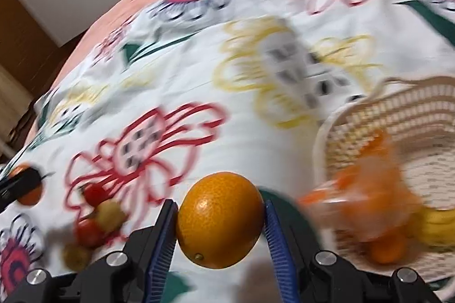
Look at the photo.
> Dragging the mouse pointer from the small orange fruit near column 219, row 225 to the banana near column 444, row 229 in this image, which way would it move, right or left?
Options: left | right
right
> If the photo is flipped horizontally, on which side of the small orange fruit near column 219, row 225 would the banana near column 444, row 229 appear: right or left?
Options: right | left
left
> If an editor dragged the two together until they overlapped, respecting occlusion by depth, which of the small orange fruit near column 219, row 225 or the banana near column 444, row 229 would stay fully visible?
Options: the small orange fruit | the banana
the small orange fruit
